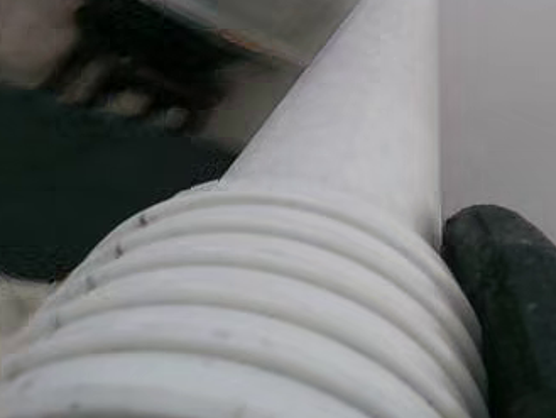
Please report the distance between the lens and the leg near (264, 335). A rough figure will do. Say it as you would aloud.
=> three inches
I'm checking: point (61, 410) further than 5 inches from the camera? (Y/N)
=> N
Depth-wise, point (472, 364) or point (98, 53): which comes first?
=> point (472, 364)
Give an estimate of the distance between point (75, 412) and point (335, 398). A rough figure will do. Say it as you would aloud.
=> one inch
